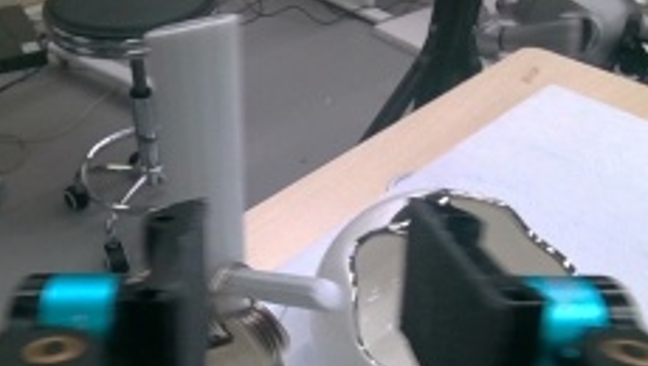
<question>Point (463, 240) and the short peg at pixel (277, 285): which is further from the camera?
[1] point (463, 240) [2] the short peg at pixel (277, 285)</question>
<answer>2</answer>
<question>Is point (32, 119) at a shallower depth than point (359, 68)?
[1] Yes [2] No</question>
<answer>1</answer>
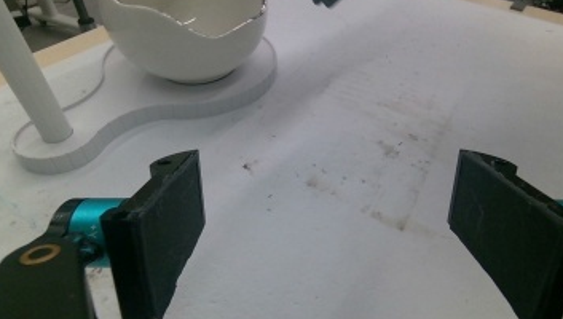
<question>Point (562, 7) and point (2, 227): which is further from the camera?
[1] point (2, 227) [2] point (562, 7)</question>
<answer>2</answer>
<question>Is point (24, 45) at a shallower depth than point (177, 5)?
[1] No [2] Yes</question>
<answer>2</answer>
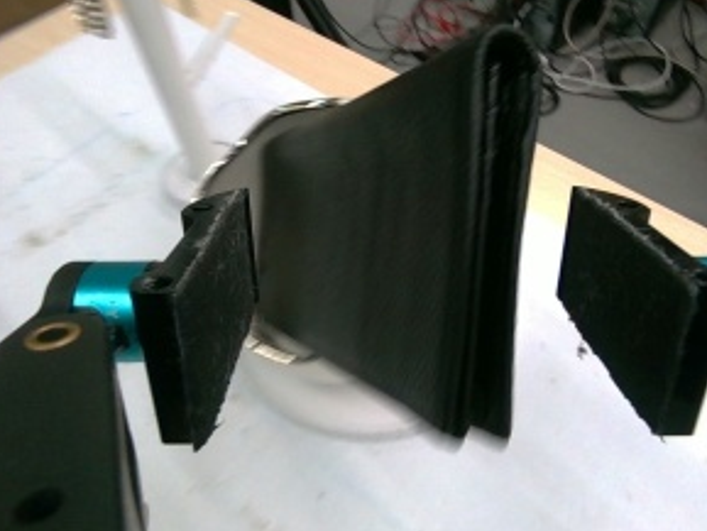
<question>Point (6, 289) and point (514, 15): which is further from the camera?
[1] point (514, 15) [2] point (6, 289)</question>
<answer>1</answer>
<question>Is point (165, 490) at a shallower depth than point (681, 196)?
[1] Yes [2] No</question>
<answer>1</answer>
